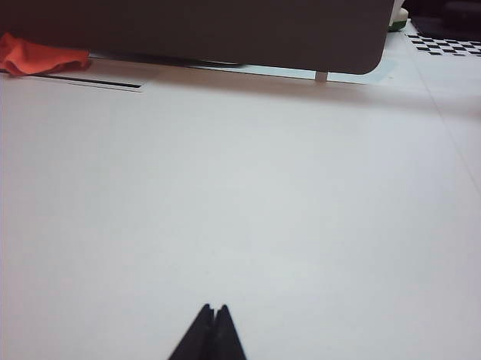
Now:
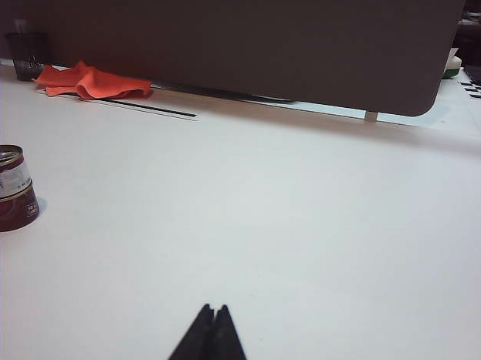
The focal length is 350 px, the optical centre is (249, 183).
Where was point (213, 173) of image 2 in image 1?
[163, 149]
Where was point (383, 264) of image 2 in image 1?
[334, 226]
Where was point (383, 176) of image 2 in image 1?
[334, 137]
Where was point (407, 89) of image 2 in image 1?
[354, 46]
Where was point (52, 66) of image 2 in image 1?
out of view
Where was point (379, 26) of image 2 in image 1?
out of view
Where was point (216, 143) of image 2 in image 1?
[164, 116]
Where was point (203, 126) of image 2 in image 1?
[150, 98]
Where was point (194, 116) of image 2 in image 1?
[139, 86]
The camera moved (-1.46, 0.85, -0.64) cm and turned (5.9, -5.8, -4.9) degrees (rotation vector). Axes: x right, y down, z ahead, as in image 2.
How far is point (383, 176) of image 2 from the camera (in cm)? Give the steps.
In image 1: (334, 137)
Lens distortion: small
With the camera's turn undone = (334, 137) rotated by (-5.9, 5.8, 4.9) degrees = (374, 182)
Disparity in x = 374 - 383 = -9 px, too small to triangulate
Depth by eye ≈ 49.5 cm
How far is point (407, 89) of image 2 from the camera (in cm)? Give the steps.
In image 1: (354, 46)
Lens distortion: small
With the camera's turn undone = (354, 46) rotated by (-5.9, 5.8, 4.9) degrees = (400, 93)
Disparity in x = 400 - 407 = -7 px, too small to triangulate
Depth by eye ≈ 63.7 cm
